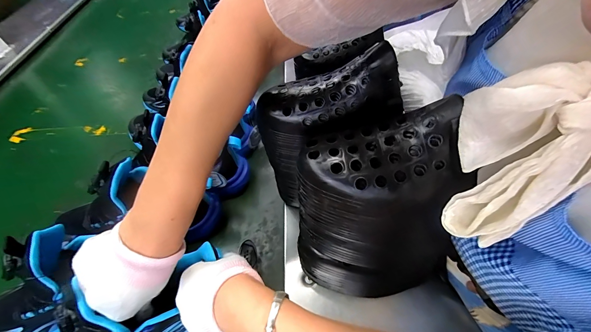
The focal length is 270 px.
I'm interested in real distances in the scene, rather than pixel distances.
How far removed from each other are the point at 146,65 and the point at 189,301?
72.9cm

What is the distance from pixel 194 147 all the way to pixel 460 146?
0.708 feet

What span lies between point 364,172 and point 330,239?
3.57 inches

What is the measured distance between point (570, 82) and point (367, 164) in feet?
0.418

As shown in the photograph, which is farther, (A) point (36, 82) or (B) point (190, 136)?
(A) point (36, 82)

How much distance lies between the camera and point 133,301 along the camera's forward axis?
24.9 cm

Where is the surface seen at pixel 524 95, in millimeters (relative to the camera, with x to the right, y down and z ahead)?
(121, -37, 145)

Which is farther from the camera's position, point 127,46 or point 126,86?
point 127,46

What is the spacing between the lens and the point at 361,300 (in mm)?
349

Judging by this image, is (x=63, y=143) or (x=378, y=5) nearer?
(x=378, y=5)

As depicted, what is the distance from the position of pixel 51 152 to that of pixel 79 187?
121mm

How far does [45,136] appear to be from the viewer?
1.980 ft

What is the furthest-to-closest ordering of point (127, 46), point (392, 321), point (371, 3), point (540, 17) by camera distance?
point (127, 46) > point (392, 321) > point (371, 3) > point (540, 17)

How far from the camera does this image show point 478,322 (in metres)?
0.312

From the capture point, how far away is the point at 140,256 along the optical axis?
244 millimetres

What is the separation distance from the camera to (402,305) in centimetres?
35.1

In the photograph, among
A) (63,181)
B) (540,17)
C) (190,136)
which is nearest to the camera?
(540,17)

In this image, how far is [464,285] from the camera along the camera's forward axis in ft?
1.046

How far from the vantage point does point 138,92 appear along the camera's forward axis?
716 mm

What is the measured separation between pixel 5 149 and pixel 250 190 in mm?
558

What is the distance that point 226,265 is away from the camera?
0.895ft

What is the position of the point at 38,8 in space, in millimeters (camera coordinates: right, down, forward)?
(-988, -607, 1055)

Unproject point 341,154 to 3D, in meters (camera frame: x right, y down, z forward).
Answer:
(0.039, -0.010, 0.234)
